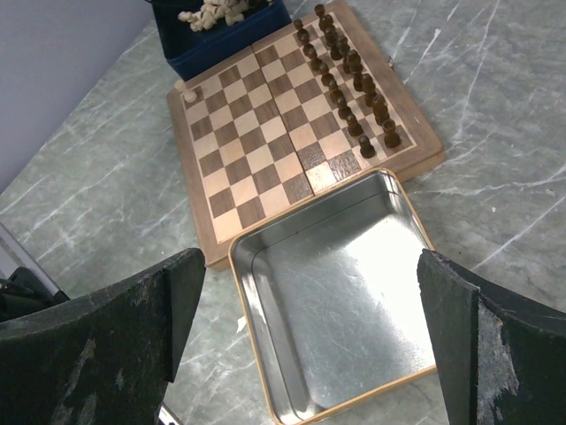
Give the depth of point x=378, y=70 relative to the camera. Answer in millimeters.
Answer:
Approximately 446 millimeters.
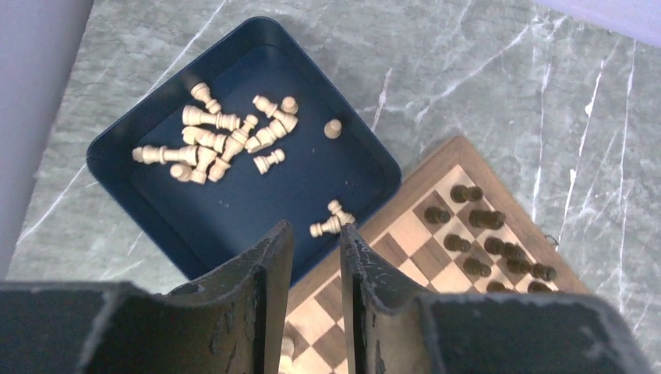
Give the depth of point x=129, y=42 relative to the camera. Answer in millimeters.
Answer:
Approximately 305 millimeters.
